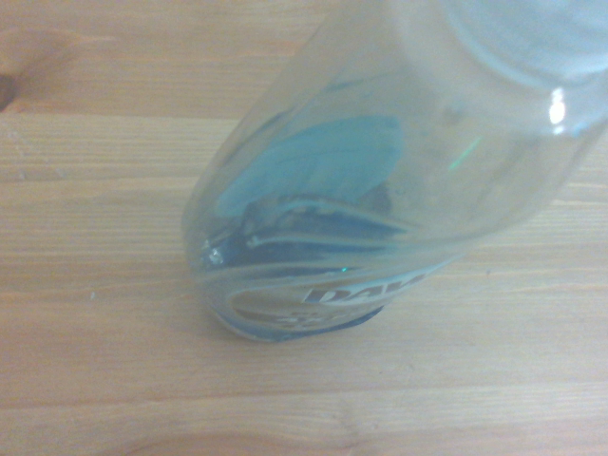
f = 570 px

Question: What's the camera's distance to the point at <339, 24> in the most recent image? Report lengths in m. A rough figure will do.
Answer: 0.33

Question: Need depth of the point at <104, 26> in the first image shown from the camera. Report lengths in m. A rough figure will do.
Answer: 0.31

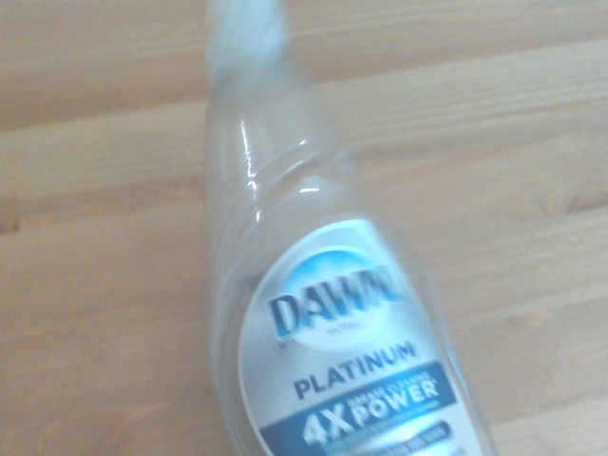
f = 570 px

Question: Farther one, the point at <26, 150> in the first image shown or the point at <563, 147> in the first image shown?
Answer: point at <563, 147> in the first image shown

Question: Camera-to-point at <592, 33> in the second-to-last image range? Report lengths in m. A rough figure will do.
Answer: 0.35

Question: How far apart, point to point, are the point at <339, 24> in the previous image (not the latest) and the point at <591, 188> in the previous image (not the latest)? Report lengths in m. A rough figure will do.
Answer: 0.17

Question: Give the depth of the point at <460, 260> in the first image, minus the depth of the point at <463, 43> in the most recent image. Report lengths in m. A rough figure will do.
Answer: -0.06

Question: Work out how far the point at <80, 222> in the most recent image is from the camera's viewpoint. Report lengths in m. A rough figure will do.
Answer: 0.30

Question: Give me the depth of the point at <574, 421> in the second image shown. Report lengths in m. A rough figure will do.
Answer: 0.28

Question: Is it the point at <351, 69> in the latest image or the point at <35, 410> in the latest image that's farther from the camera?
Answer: point at <351, 69> in the latest image

